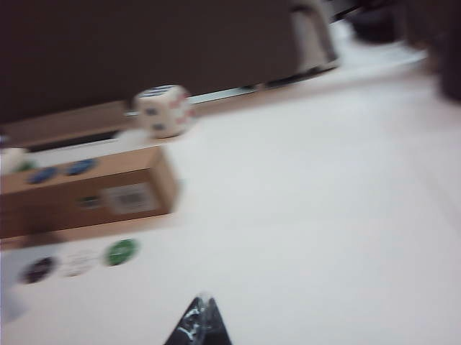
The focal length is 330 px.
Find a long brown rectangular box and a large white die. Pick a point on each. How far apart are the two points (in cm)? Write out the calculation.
Long brown rectangular box: pixel (86, 189), depth ≈ 40.5 cm
Large white die: pixel (163, 108), depth ≈ 60.3 cm
Gap in the image plane ≈ 14.7 cm
Depth gap = 60.3 - 40.5 = 19.8 cm
Distance = sqrt(gap in the image plane^2 + depth gap^2) = sqrt(14.7^2 + 19.8^2) = 24.7 cm
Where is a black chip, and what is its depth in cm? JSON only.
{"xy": [38, 270], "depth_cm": 37.9}
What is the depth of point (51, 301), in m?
0.330
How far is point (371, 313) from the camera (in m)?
0.238
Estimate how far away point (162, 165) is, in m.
0.421
